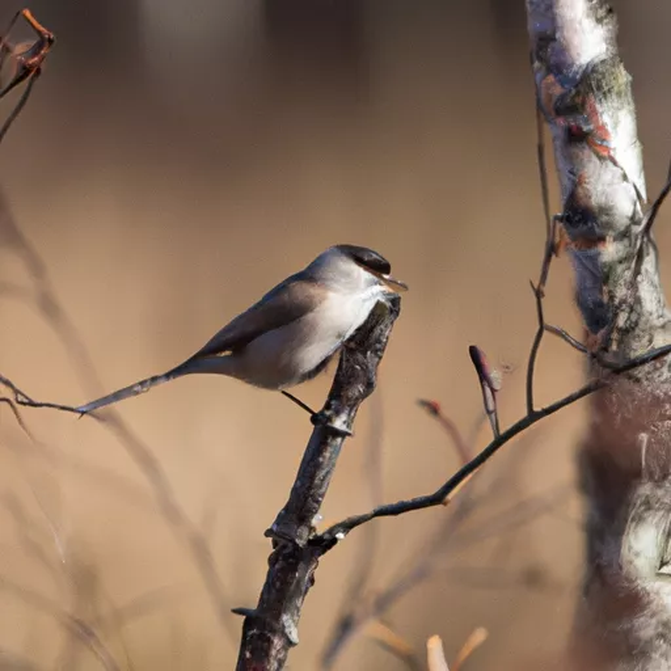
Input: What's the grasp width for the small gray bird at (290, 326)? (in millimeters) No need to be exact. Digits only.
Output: 43
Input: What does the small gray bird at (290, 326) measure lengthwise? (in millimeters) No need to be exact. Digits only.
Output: 118
